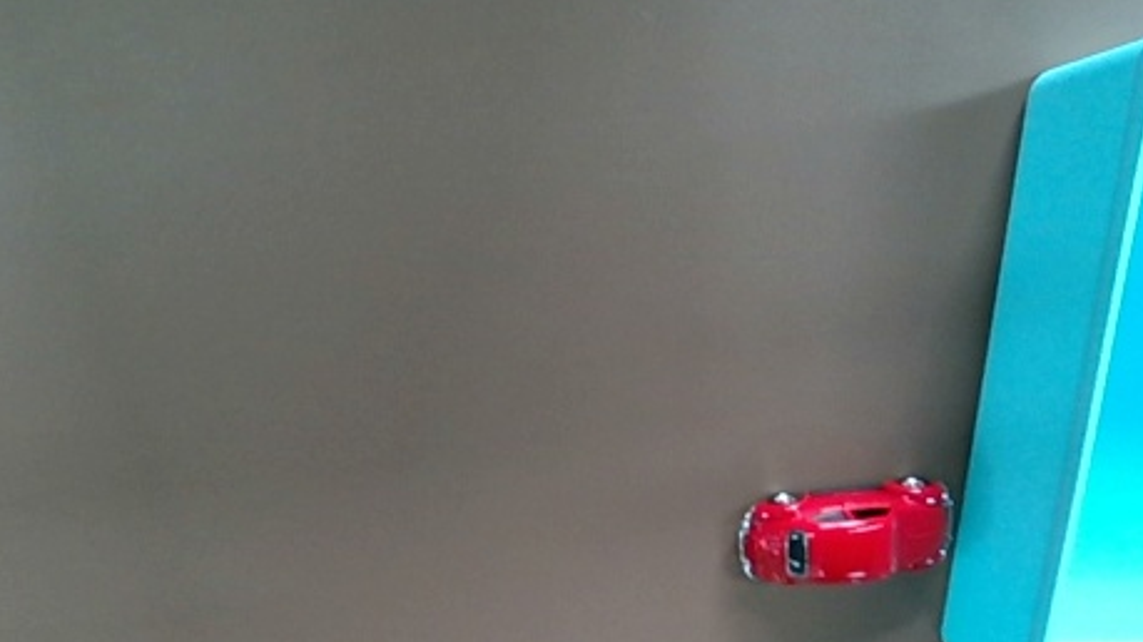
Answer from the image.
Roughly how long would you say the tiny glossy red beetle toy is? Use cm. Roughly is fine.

9 cm, roughly.

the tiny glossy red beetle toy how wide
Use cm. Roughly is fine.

Maybe 4 cm.

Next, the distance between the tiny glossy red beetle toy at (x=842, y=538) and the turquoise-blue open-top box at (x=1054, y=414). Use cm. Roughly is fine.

9 cm

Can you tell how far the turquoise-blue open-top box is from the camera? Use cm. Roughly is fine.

That's 35 cm.

